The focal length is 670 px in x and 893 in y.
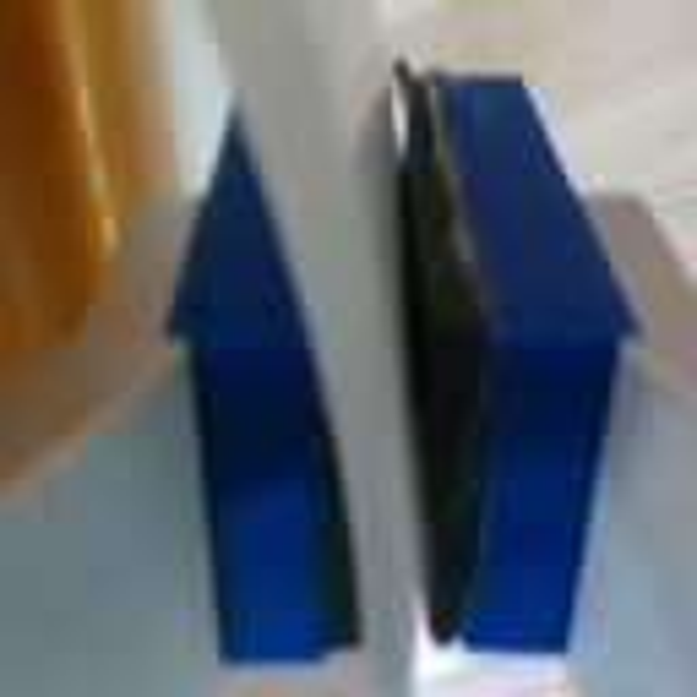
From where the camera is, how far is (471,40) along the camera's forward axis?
0.909ft

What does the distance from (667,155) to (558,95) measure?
57 millimetres

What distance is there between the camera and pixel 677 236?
0.32m

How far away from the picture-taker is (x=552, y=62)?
11.11 inches

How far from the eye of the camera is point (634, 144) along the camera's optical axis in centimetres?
29.9

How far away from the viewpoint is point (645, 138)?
29.8cm

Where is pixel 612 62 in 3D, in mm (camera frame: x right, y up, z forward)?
(110, 89, 284)

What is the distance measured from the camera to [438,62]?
28.2 centimetres

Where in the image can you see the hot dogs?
(51, 193)

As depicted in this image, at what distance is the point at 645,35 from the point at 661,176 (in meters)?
0.05

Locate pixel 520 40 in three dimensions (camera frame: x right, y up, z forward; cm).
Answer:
(7.0, 9.4, 27.8)

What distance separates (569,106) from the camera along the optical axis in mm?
290

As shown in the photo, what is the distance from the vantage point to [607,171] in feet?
0.99
